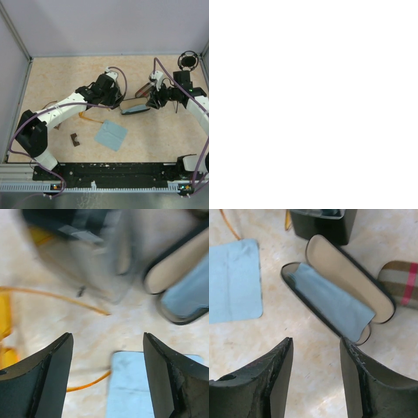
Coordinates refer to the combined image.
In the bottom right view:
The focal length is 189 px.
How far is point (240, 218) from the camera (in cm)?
33.5
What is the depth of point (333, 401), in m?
0.293
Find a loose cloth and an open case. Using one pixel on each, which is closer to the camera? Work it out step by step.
Loose cloth: pixel (226, 281), depth ~ 33.1 cm
Open case: pixel (345, 274), depth ~ 27.8 cm
Compare the depths: 27.8 < 33.1
Closer to the camera: open case
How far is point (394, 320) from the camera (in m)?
0.287
